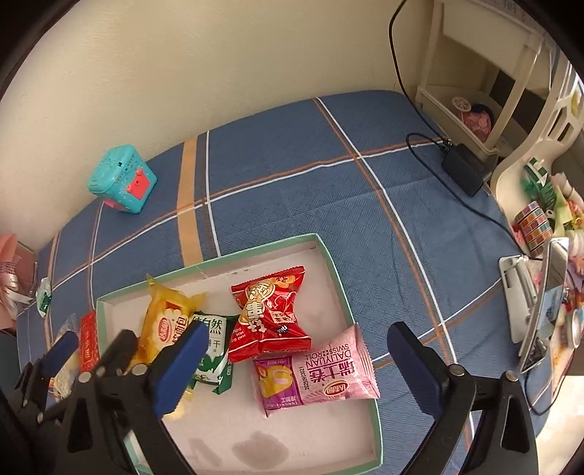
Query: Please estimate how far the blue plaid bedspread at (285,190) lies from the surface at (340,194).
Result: approximately 6.4 centimetres
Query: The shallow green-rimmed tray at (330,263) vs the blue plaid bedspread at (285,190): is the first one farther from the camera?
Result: no
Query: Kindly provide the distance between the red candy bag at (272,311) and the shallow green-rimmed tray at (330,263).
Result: approximately 6.4 centimetres
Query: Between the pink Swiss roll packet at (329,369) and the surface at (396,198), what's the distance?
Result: approximately 19.9 centimetres
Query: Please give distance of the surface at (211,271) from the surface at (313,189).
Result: approximately 14.4 centimetres
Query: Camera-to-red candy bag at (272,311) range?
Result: approximately 16.7 centimetres
